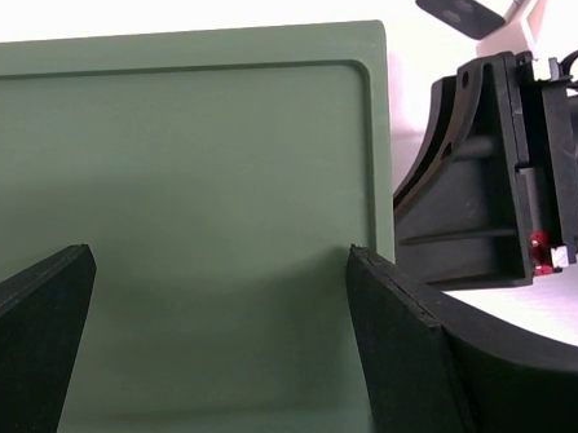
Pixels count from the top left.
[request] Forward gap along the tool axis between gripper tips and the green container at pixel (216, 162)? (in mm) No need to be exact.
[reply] 23
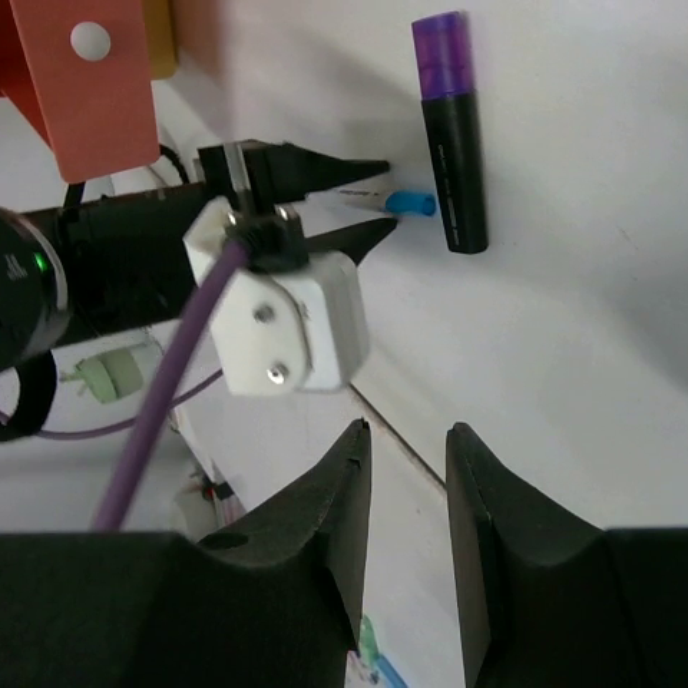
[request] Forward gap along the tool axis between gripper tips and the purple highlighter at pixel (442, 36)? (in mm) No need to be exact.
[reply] 176
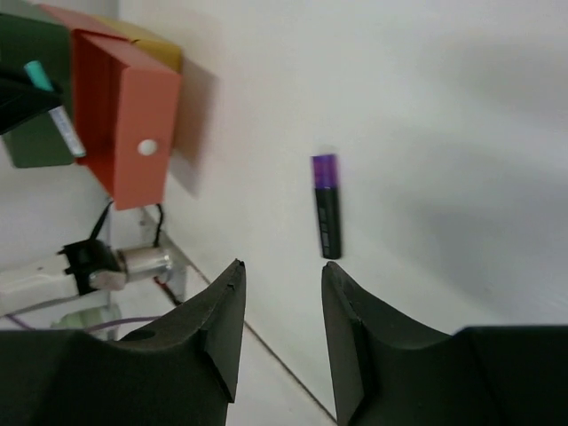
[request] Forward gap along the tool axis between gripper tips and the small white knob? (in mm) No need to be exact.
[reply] 263
